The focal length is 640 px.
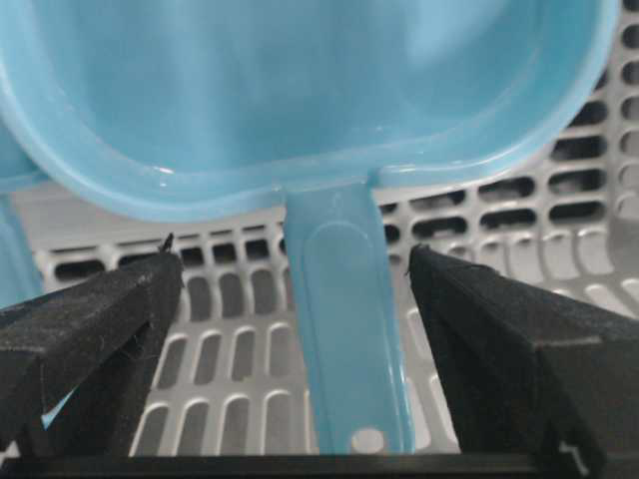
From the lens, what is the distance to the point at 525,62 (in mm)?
167

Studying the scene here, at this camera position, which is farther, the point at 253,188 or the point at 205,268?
the point at 205,268

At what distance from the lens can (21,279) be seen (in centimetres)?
19.4

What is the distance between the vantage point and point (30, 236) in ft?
0.654

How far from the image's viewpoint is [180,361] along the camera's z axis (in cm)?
25.9

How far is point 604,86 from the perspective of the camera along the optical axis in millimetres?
248

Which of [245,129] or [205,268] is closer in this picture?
[245,129]

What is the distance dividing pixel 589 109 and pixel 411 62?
0.111m

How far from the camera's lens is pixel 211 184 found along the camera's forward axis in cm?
18.0

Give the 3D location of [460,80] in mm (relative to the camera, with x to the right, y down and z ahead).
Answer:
(42, -43, 175)

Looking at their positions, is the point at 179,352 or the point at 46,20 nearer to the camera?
the point at 46,20

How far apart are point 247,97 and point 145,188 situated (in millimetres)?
39

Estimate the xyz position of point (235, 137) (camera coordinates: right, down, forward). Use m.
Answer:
(-0.021, -0.028, 0.183)

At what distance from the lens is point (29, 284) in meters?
0.199

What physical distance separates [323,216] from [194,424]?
11.4 centimetres

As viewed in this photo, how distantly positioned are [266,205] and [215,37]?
2.00 inches

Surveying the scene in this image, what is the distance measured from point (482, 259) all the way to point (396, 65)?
0.118 metres

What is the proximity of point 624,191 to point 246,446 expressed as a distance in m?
0.179

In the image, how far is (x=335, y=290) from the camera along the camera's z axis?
165mm

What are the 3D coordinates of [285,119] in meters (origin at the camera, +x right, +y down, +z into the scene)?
(-0.007, -0.033, 0.181)

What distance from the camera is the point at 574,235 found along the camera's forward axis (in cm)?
26.5
